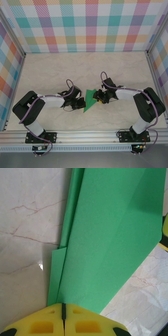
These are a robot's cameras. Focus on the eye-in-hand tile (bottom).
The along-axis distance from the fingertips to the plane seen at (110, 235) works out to 2.5 centimetres.
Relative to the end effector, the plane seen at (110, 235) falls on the right.
